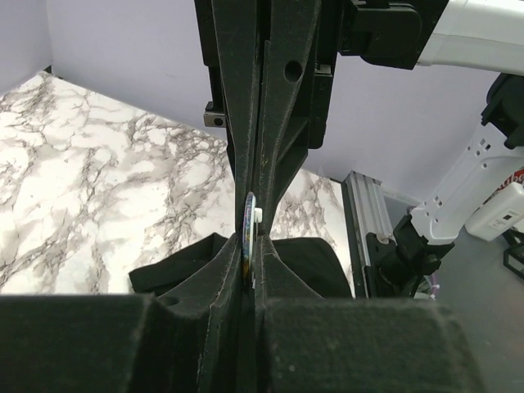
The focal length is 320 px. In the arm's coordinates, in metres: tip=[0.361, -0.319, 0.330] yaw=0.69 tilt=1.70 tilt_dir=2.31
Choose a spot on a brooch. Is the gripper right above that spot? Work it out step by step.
Brooch: at (250, 233)
Spot straight below the gripper: (250, 240)
Error right in the picture ≈ -0.004 m
Error up in the picture ≈ -0.007 m, after correcting for the viewing angle (in raw pixels, the point is above the landing spot)
Picture right, in the arm's axes = (cos(yaw), sin(yaw)) = (cos(0.69), sin(0.69)) = (0.771, 0.637)
Picture up, in the arm's axes = (-sin(yaw), cos(yaw)) = (-0.637, 0.771)
Move = error right × picture right + error up × picture up = -0.004 × (0.771, 0.637) + (-0.007) × (-0.637, 0.771) = (0.001, -0.008) m
Target = tip + move = (0.361, -0.319) + (0.001, -0.008) = (0.362, -0.327) m
Distance to move = √(0.001² + (-0.008)²) = 0.008 m
Lined up (within 0.02 m)? 0.008 < 0.02, so yes
